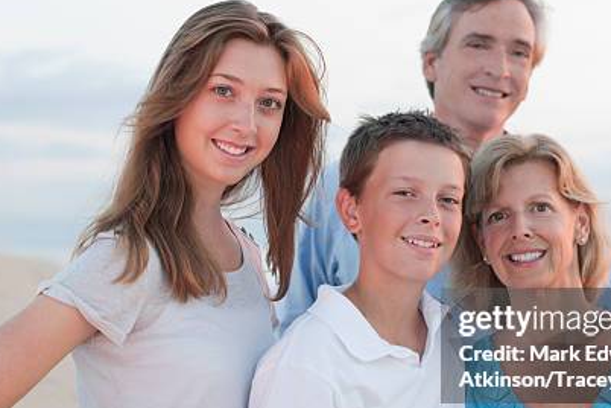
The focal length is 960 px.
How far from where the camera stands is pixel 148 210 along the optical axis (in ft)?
7.77

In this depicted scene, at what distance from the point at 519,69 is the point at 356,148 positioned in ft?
5.09

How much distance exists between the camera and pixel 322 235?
344 cm

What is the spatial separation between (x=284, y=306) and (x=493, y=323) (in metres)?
1.00

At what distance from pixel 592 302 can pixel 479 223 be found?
0.44 m

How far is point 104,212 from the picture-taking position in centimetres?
238

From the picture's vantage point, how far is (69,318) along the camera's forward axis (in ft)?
6.93

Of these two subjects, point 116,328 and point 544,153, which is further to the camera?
point 544,153

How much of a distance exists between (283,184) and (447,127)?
20.2 inches

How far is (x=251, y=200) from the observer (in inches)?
111

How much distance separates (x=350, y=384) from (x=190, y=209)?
65 cm

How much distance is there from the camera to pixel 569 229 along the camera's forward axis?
2.64 m

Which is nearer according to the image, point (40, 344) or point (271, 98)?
point (40, 344)

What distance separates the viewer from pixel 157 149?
8.20ft

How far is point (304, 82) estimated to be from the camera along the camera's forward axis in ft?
8.42

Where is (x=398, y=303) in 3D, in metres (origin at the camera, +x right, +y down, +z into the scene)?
(0.23, 0.25, 2.40)

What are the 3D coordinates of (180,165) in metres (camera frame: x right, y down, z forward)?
(-0.32, -0.10, 2.51)

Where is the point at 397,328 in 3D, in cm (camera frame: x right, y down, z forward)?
(23, 31, 239)

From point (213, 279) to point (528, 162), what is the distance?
0.94m

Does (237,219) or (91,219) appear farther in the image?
(237,219)

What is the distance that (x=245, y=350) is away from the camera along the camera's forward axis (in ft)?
7.53
